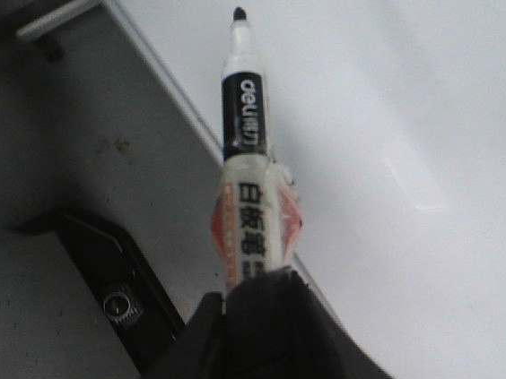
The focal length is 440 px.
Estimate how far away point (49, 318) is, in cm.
67.5
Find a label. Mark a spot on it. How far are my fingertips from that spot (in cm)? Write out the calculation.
Where the fingertips would meet: pixel (264, 325), depth ~ 11.7 cm
Label: pixel (242, 89), depth ~ 13.6 cm
Ahead = object depth - fingertip depth = 13.6 - 11.7 = 1.9 cm
Right of the fingertips ~ -0.6 cm
Down from the fingertips ~ -6.7 cm
Total distance = sqrt(ahead**2 + right**2 + down**2) = sqrt(1.9**2 + (-0.6)**2 + (-6.7)**2) = 7.0 cm
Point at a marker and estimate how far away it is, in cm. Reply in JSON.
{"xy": [257, 219], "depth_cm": 12.3}
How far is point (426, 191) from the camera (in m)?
0.263
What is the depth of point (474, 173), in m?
0.239
